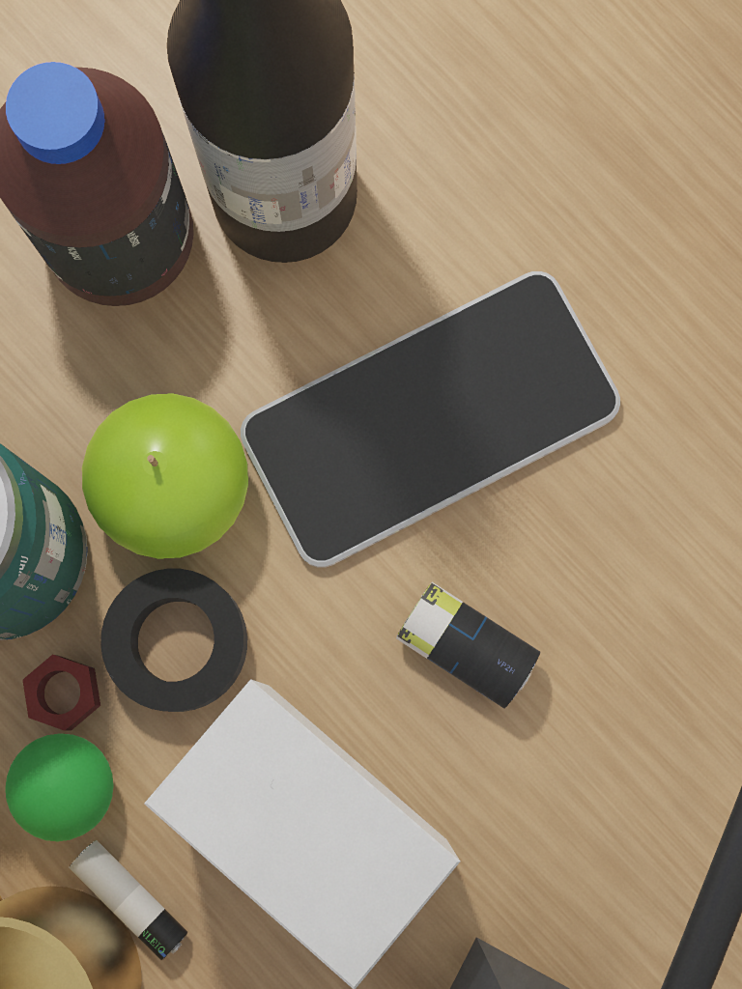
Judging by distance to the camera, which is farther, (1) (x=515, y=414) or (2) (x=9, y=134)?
(1) (x=515, y=414)

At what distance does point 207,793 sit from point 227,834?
0.049 ft

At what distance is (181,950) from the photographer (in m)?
0.577

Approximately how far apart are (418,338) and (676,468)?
11.6 cm

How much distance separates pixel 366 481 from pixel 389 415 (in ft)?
0.092

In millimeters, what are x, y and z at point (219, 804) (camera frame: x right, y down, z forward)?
(-50, 101, 494)

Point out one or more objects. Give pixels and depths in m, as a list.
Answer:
- battery (128, 900): 0.566 m

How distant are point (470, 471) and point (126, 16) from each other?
0.792ft

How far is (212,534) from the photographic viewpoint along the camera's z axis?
1.847 feet

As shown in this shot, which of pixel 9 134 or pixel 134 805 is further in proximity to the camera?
pixel 134 805

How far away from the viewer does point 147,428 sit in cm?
55.0

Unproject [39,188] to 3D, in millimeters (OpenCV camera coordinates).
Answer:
(-113, -104, 513)

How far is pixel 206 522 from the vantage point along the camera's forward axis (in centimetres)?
55.5

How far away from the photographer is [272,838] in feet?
1.615

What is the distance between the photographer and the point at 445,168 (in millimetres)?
623

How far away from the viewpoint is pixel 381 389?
0.601m

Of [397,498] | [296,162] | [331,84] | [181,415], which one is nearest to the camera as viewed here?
[331,84]

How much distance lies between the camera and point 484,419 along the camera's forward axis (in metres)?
0.599
